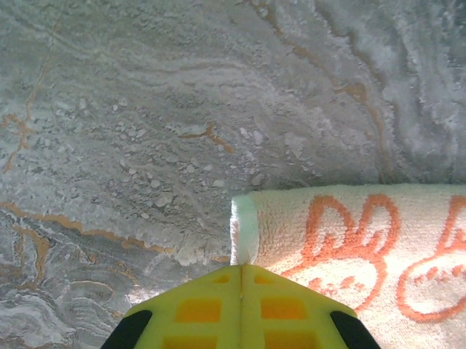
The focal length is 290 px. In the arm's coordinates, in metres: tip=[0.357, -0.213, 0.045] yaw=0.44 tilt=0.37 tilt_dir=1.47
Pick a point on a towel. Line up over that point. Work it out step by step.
Towel: pixel (381, 249)
Where the gripper would land: (229, 254)
Error right in the image ≈ 0.065 m
Error up in the image ≈ -0.001 m
Image right, in the arm's axes = (cos(yaw), sin(yaw)) = (cos(0.44), sin(0.44)) = (0.905, 0.426)
Image up, in the arm's axes = (-sin(yaw), cos(yaw)) = (-0.426, 0.905)
Move = error right × image right + error up × image up = 0.065 × (0.905, 0.426) + (-0.001) × (-0.426, 0.905) = (0.059, 0.027) m
New position = tip + move = (0.357, -0.213) + (0.059, 0.027) = (0.416, -0.186) m
Length of the move = √(0.059² + 0.027²) = 0.065 m
Lined up before the move (within 0.02 m)? 0.065 ≥ 0.02, so no
